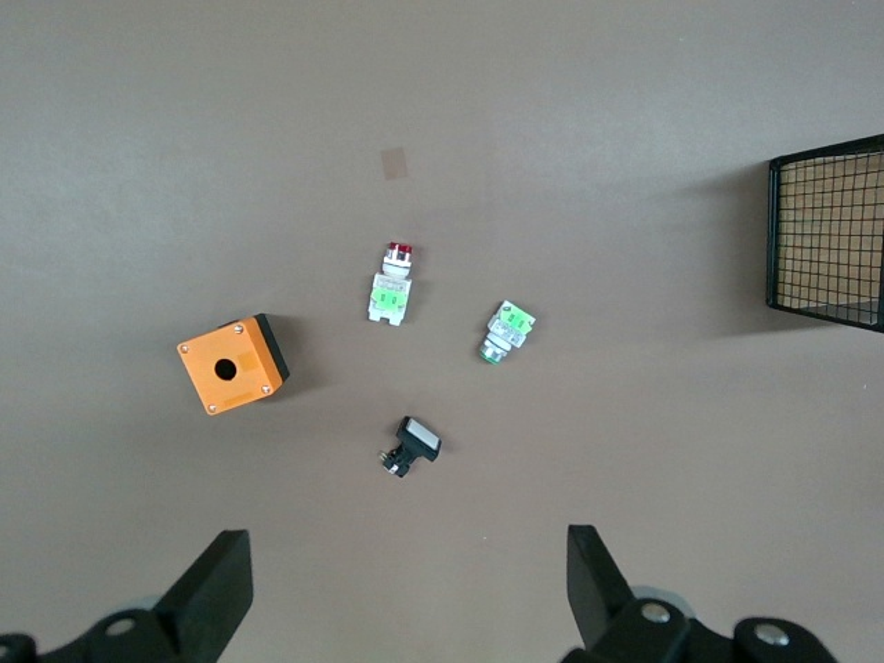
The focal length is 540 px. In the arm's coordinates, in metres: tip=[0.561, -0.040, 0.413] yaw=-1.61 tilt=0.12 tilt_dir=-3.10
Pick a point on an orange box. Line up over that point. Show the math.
Orange box: at (235, 365)
Going straight down, the gripper lands at: (432, 315)
Offset right in the image ≈ -0.192 m
Offset up in the image ≈ -0.035 m
Image right, in the arm's axes = (cos(yaw), sin(yaw)) = (cos(-1.61), sin(-1.61)) = (-0.039, -0.999)
Image up, in the arm's axes = (-sin(yaw), cos(yaw)) = (0.999, -0.039)
Move = offset right * image right + offset up * image up = -0.192 * (-0.039, -0.999) + (-0.035) * (0.999, -0.039) = (-0.027, 0.193) m
Goal = tip + move = (0.561, -0.040) + (-0.027, 0.193) = (0.534, 0.153) m
Length of the move = sqrt((-0.027)^2 + 0.193^2) = 0.195 m
Lined up before the move (within 0.02 m)? 0.195 >= 0.02, so no
